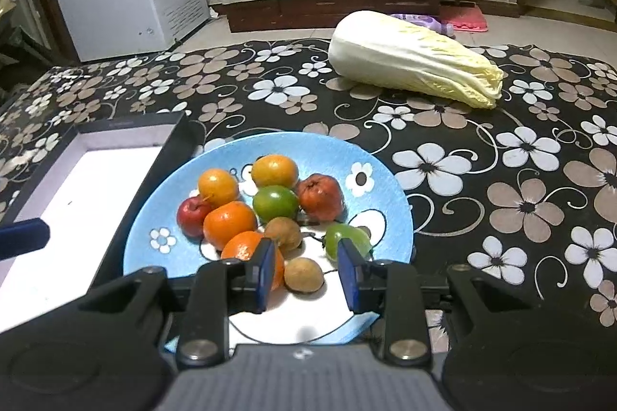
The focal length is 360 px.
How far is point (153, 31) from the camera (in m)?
1.799
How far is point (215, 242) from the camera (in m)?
0.244
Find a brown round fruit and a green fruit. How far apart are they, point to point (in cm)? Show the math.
Brown round fruit: at (303, 275), depth: about 21.7 cm
Green fruit: at (273, 201), depth: about 26.0 cm
Difference in the image plane: about 4.8 cm
Depth difference = 26.0 - 21.7 = 4.3 cm
Distance = sqrt(difference in the image plane^2 + depth difference^2) = sqrt(4.8^2 + 4.3^2) = 6.4 cm
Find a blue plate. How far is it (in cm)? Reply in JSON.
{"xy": [375, 199], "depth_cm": 26.4}
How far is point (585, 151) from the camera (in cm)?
28.8
